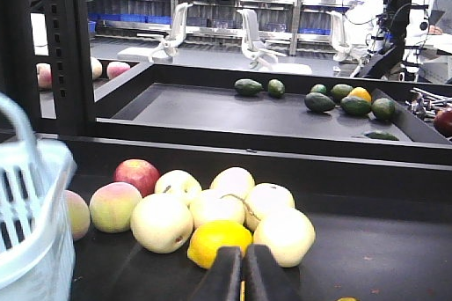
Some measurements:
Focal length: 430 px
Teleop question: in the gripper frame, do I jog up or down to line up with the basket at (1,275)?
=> Down
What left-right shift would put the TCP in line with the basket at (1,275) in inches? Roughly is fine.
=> Left: 6 inches
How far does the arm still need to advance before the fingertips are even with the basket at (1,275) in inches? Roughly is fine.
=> 6 inches
